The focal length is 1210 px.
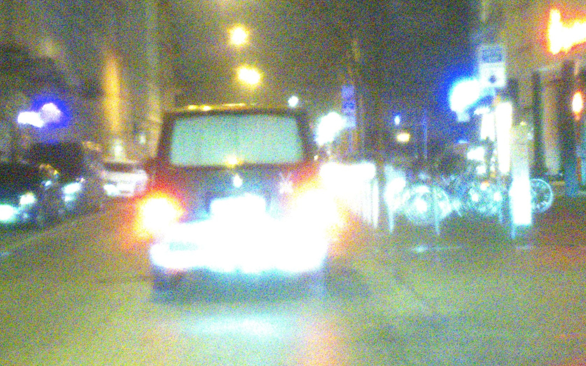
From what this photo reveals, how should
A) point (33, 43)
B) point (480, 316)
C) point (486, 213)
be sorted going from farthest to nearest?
point (33, 43)
point (486, 213)
point (480, 316)

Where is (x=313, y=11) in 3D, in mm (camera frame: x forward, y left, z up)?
(39850, -678, 5623)

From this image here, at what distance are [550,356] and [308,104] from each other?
4.02 meters

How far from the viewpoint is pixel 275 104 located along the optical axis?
38.5 feet

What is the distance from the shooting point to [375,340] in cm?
936

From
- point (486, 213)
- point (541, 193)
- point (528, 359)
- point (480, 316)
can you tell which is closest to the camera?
point (528, 359)

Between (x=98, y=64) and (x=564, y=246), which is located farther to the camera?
(x=98, y=64)

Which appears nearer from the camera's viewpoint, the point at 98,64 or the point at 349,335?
the point at 349,335

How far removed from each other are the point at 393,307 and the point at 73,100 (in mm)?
45450

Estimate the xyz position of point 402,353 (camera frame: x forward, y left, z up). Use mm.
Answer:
(8816, -798, -1230)

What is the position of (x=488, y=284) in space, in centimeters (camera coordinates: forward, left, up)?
(1286, -207, -107)

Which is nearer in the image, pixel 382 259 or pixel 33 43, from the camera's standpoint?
pixel 382 259

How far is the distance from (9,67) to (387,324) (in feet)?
108

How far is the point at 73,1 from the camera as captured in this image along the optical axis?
57036mm

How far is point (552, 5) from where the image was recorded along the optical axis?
99.2 ft

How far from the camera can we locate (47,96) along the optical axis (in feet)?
164

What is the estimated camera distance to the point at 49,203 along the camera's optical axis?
25.3 m

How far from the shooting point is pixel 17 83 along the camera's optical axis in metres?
41.3

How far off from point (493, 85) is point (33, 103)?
83.0ft

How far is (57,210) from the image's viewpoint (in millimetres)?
25487

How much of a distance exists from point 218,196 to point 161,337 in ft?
7.39

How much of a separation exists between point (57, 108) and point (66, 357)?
42992 millimetres

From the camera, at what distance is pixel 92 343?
9660mm
